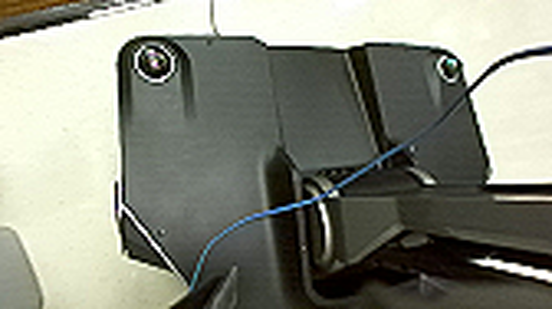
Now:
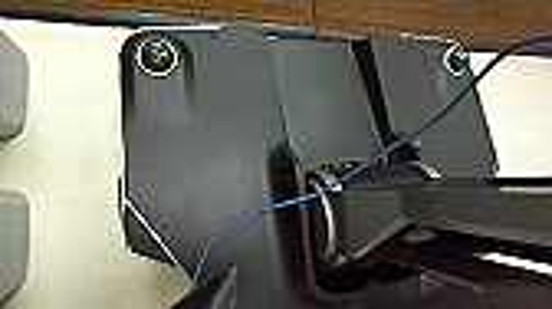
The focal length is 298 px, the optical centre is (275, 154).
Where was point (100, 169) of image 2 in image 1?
[107, 245]
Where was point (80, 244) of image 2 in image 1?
out of view
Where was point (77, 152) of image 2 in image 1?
[79, 238]
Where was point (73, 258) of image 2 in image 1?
out of view
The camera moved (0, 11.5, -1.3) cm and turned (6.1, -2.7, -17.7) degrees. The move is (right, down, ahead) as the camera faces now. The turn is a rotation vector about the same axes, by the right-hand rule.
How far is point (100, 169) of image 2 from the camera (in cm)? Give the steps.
In image 1: (107, 245)
Lens distortion: small
Corrected for the turn = (107, 245) rotated by (-6.1, 2.7, 17.7) degrees = (96, 223)
Disparity in y = 223 - 169 = 54 px
Pixels from centre = 223 - 154 = 69 px
Depth = (focal length * move down - pixels from centre * move ahead) / disparity = (298 * 11.5 - 69 * (-1.3)) / 54 = (3427 - (-89.7)) / 54 = 3516.7 / 54 = 65.1 cm
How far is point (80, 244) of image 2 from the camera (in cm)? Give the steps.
In image 1: out of view, so can't triangulate
Depth ~ 61.6 cm
